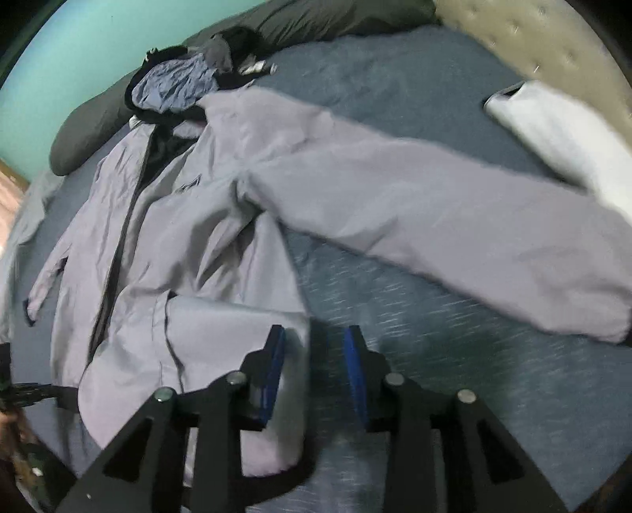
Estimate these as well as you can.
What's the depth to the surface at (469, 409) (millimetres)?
58mm
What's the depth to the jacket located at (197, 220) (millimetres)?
221mm
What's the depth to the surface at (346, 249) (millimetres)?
215mm
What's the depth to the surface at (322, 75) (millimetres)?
391mm
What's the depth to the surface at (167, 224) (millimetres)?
245mm
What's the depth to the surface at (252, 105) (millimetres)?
268mm
